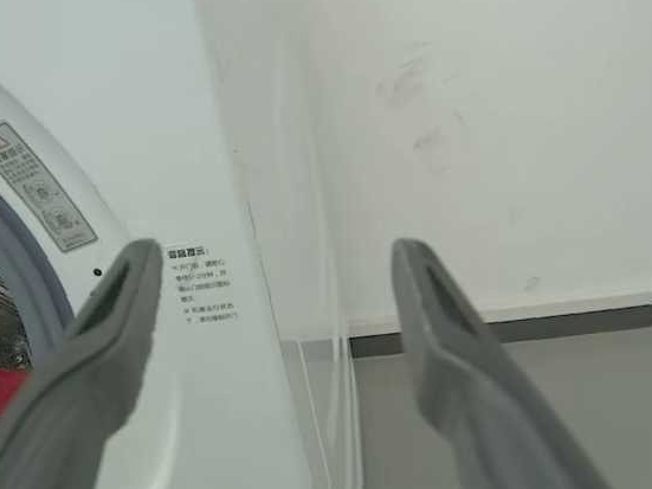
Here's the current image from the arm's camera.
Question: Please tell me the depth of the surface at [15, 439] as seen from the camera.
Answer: 6.8 cm

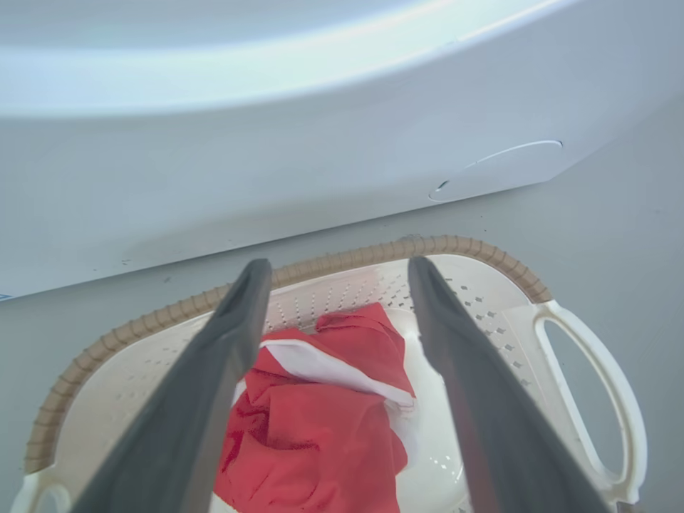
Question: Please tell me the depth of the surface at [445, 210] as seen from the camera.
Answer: 40.3 cm

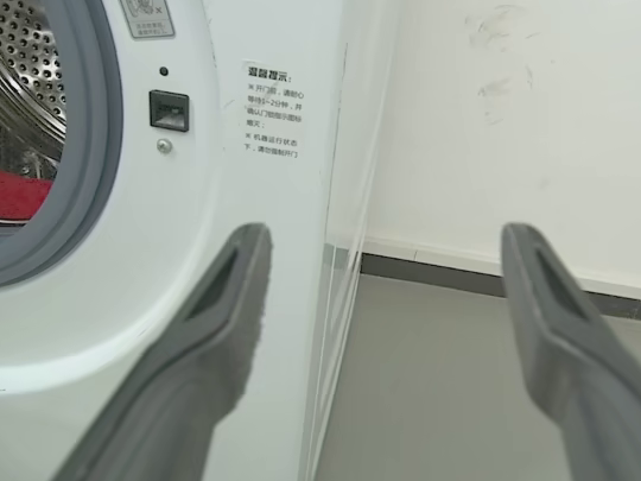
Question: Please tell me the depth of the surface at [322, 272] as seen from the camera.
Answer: 36.6 cm

